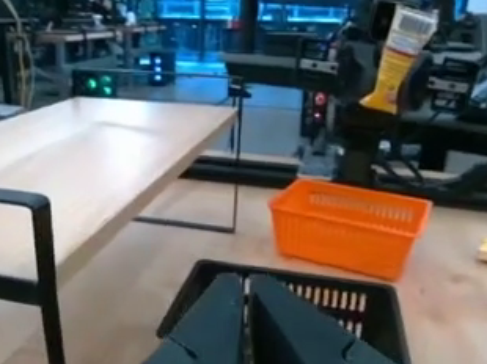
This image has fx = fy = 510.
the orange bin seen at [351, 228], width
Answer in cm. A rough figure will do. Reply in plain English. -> For the orange bin seen at [351, 228], the width is 15 centimeters.
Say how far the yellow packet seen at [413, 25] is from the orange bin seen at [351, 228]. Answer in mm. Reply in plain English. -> Measured point to point, the yellow packet seen at [413, 25] and the orange bin seen at [351, 228] are 209 millimeters apart.
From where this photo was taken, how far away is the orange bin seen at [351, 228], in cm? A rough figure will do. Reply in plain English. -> In this image, the depth of the orange bin seen at [351, 228] is roughly 51 centimeters.
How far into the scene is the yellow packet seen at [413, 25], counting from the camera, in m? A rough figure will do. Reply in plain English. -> The estimated depth of the yellow packet seen at [413, 25] from the camera is 0.50 meters.
